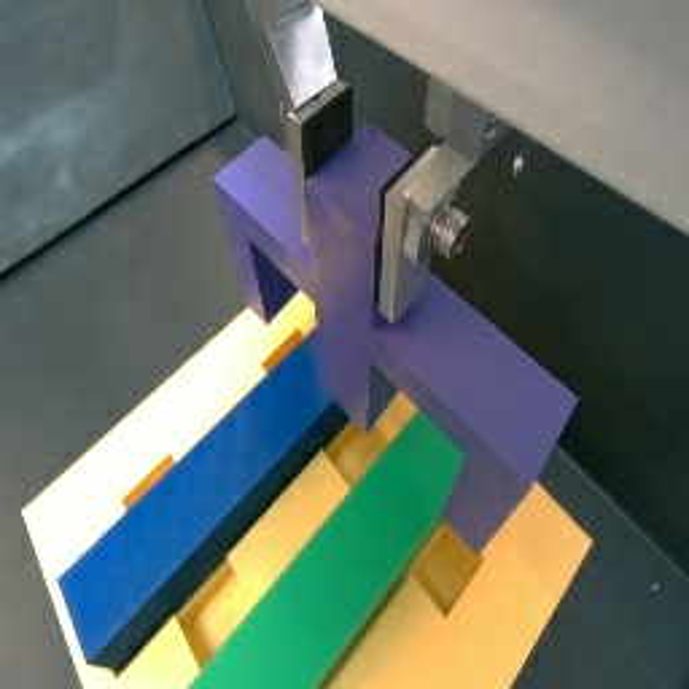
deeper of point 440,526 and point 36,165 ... Point 36,165.
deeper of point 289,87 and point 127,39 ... Point 127,39.
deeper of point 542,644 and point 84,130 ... Point 84,130.
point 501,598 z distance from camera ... 21.5 centimetres.
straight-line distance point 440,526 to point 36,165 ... 44.3 centimetres.
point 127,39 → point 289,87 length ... 41.3 centimetres.
